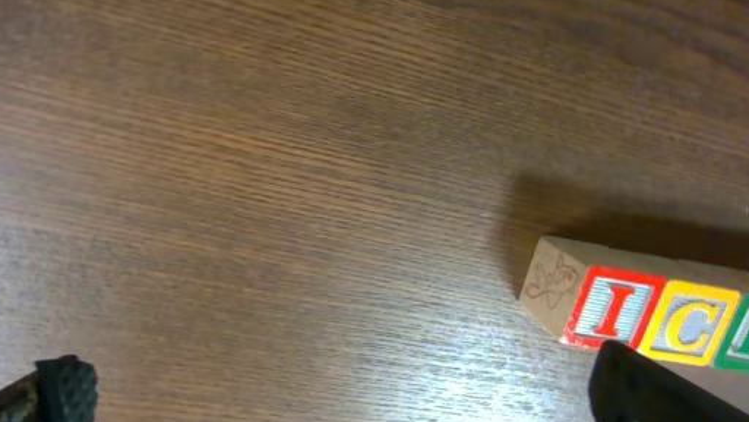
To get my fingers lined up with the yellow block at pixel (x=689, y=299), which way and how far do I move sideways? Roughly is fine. 5 inches right
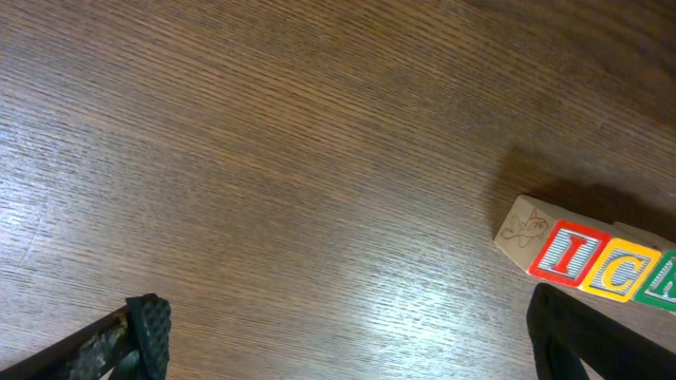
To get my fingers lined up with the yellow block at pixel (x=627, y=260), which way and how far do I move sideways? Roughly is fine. 5 inches right
